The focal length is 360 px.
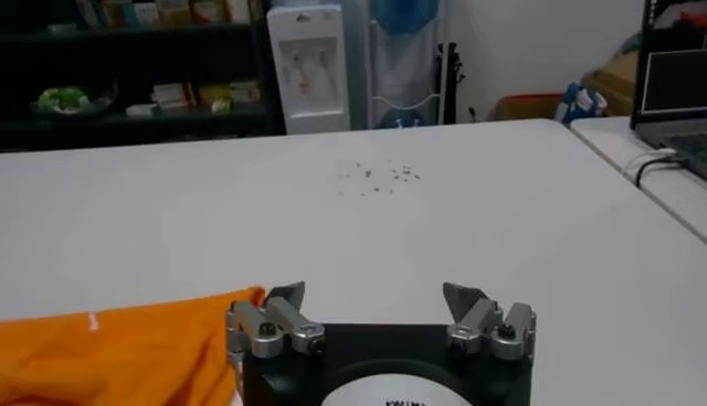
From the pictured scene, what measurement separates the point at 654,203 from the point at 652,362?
233 mm

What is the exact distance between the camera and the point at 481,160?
20.88 inches

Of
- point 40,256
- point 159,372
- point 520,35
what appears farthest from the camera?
point 520,35

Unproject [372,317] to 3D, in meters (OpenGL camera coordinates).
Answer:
(0.013, -0.099, -0.319)

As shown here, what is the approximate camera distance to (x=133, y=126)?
1.876 m

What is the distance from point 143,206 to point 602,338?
21.11 inches

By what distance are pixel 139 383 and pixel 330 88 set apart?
4.803ft

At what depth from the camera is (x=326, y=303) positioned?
33.3 centimetres

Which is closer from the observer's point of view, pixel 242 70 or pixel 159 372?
pixel 159 372

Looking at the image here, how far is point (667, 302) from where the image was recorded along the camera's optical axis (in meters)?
0.309

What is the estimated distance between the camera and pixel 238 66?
72.52 inches

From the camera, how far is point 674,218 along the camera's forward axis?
39.8 cm

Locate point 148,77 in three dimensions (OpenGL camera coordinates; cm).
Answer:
(-108.2, 65.6, -185.7)

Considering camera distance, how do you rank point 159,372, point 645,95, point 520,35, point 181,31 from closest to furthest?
point 159,372
point 645,95
point 181,31
point 520,35

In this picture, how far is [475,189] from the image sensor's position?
1.539 ft

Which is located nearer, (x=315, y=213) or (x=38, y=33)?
(x=315, y=213)

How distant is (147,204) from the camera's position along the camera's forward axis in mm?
488

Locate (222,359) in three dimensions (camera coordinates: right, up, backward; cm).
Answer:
(-10.8, -12.4, -28.7)

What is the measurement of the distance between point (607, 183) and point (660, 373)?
269 mm

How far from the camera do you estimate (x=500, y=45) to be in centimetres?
184.7

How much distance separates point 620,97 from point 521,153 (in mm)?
1526

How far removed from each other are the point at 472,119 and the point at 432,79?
33.6cm

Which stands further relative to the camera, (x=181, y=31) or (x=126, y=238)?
(x=181, y=31)
